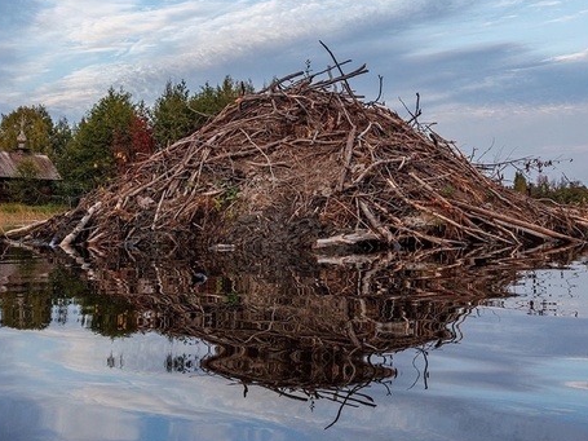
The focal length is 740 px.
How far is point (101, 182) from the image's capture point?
15.8 meters

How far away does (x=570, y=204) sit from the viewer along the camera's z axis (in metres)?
13.2

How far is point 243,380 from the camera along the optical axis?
8.73 feet

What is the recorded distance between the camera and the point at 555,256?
8.66 m

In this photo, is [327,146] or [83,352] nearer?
[83,352]

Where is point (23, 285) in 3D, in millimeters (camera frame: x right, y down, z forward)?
(-2261, 534, 6354)

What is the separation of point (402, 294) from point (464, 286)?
2.50ft

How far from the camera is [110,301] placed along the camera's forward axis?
505cm

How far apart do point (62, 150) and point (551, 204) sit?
70.0 m

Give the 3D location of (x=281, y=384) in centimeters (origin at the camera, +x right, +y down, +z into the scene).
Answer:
(-4, 56, 257)

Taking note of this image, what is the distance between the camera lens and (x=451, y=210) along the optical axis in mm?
10111

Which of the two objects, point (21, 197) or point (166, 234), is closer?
point (166, 234)

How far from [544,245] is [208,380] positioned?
28.9 ft

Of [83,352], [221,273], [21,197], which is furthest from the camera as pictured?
[21,197]

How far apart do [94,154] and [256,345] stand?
52.4 m

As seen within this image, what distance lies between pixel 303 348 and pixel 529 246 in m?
8.05

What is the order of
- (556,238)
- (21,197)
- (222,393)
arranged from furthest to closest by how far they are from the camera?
1. (21,197)
2. (556,238)
3. (222,393)

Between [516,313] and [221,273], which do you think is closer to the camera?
[516,313]

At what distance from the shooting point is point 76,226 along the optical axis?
1255 centimetres

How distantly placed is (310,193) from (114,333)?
684 centimetres

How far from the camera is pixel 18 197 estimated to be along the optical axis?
54822mm

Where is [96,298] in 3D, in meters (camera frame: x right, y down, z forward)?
(-1.38, 0.54, 5.28)

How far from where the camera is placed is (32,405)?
8.08 ft
